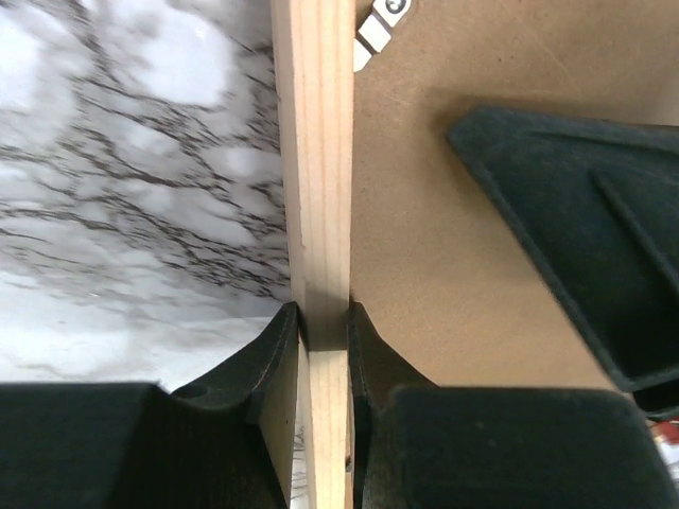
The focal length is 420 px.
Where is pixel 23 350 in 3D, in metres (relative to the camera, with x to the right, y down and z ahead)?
(-0.099, 0.028, 0.127)

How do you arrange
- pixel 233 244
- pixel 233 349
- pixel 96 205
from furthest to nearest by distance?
1. pixel 233 349
2. pixel 233 244
3. pixel 96 205

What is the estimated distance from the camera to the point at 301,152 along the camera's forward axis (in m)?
0.104

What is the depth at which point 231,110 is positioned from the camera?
0.358 feet

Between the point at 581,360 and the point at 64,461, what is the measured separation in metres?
0.229

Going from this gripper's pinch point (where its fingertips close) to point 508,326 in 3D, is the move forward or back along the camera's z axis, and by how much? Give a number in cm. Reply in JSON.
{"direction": "forward", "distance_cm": 3.3}

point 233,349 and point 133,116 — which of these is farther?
point 233,349

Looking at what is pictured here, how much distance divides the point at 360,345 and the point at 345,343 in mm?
43

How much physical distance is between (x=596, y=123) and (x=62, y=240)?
13.9 centimetres

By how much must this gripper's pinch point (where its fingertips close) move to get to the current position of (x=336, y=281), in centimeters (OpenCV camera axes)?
(0.5, -1.2, -2.0)

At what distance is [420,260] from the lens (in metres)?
0.151

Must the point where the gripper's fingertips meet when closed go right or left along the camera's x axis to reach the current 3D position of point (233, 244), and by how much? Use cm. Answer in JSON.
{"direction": "left", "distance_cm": 2.8}

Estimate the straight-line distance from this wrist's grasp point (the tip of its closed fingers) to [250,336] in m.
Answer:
0.030

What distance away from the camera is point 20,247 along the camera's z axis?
110mm

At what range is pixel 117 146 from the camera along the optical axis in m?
0.105

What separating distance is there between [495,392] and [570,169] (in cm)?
8.4

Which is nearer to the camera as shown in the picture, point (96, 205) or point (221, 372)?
point (221, 372)

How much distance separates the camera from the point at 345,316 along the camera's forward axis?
0.450 feet

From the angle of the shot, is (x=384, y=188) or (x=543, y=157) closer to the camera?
(x=543, y=157)

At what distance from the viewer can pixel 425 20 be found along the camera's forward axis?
4.19 inches

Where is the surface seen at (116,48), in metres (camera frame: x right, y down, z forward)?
(-0.052, -0.048, 0.093)

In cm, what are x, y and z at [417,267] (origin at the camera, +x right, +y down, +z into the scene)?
(2.7, 0.3, 15.3)

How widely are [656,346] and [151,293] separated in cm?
14.1

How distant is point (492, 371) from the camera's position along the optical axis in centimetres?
19.7

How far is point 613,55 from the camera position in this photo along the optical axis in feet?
0.419

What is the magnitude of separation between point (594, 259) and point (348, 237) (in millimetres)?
64

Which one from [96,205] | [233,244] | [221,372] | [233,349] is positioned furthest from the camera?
[233,349]
